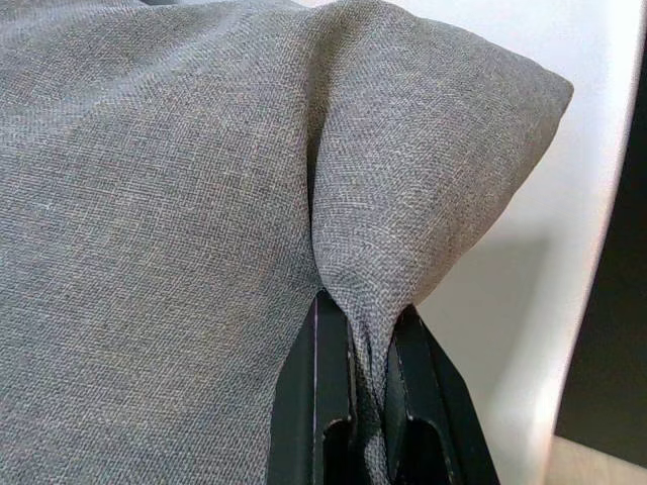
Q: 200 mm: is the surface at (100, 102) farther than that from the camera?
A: No.
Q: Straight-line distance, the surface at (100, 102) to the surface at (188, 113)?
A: Roughly 25 mm.
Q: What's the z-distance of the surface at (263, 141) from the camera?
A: It's 107 mm away.
